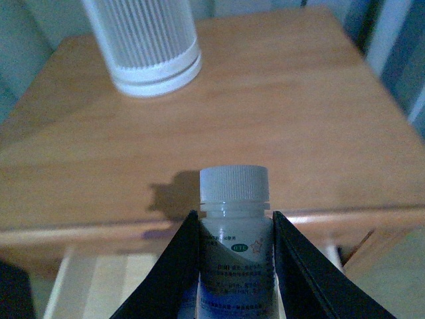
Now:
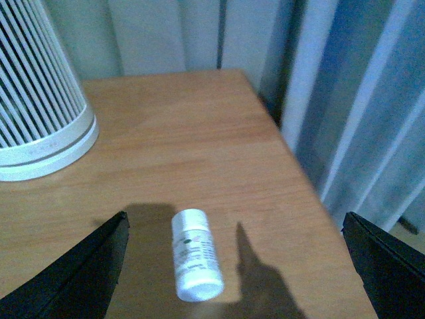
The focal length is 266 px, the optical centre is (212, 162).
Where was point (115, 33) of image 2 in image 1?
out of view
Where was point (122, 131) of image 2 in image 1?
[224, 59]
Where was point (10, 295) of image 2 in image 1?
on the gripper
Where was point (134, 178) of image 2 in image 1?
[243, 100]
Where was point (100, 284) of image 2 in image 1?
on the gripper
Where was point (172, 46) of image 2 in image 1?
out of view
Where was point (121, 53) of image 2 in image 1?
out of view
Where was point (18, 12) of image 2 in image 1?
out of view
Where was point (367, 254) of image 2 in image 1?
on the gripper
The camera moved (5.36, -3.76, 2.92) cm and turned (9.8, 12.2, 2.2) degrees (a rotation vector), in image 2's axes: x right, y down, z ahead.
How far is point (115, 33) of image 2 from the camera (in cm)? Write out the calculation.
Same point in image 1: out of view, so can't triangulate
Depth by eye: about 41.6 cm
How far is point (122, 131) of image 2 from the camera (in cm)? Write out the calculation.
Same point in image 1: (224, 59)
Lens distortion: small
Corrected for the turn = (224, 59) rotated by (-9.8, -12.2, -2.2) degrees = (165, 108)
Shift in x = 165 - 122 = 43 px
Pixels from centre = 165 - 212 = -47 px
Depth = (focal length * move right - pixels from centre * move ahead) / shift = (266 * 5.36 - (-47) * 2.92) / 43 = (1425.76 - (-137.24)) / 43 = 1563 / 43 = 36.3 cm
